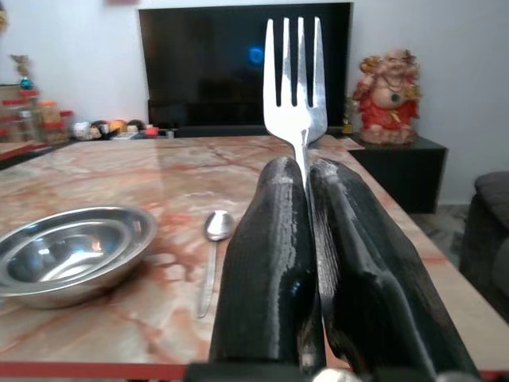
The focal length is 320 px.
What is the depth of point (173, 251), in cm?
36.9
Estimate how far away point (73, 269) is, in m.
0.32
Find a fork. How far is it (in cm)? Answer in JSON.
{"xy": [299, 125], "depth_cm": 11.7}
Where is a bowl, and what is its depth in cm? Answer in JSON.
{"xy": [56, 294], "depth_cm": 25.5}
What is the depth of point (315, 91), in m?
0.12
